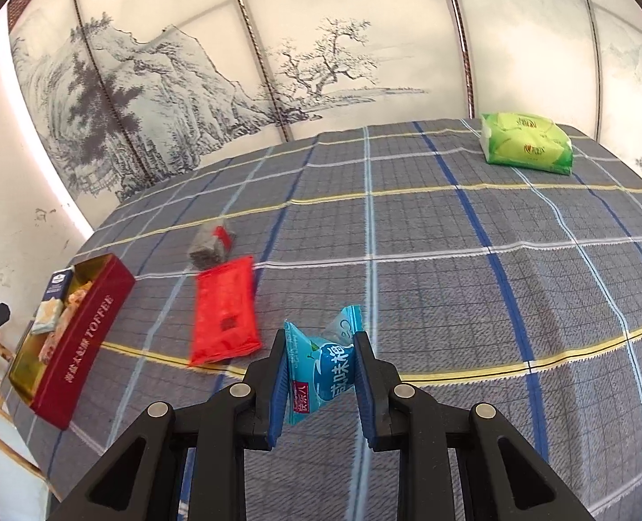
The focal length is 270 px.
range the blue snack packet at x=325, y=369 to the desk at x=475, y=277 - 5.9 inches
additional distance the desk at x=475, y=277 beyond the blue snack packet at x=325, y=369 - 3.4 inches
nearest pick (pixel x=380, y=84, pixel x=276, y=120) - Pixel x=380, y=84
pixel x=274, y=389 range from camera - 3.0 inches
